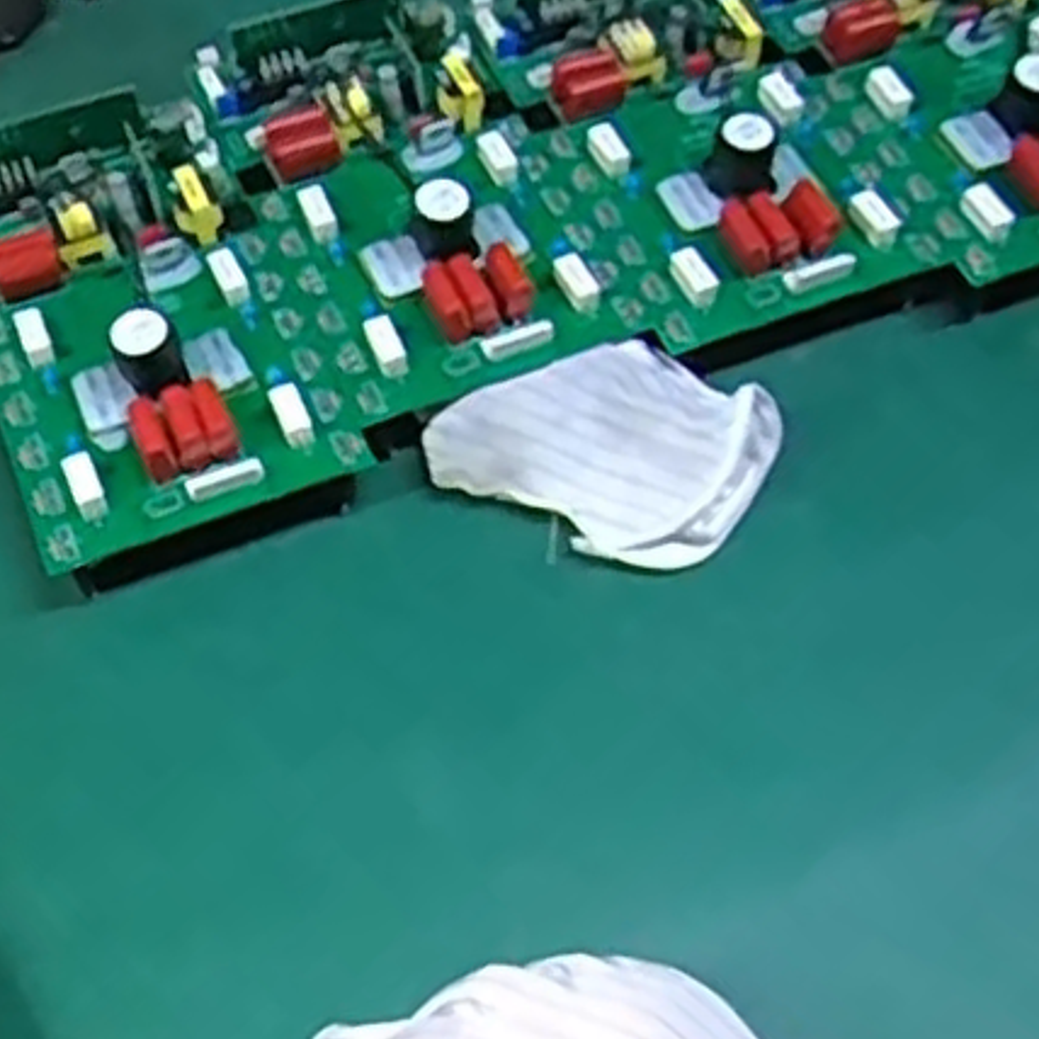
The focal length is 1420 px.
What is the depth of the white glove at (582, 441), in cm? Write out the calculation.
Edge pixels: (443, 408), (739, 524)
Actual span ≈ 12.4 cm
Span in pixels = √((739 − 443)² + (524 − 408)²) = 318 px
Distance from the camera = focal length × actual span / span in pixels = 1420 × 12.4 / 318 = 55.4 cm
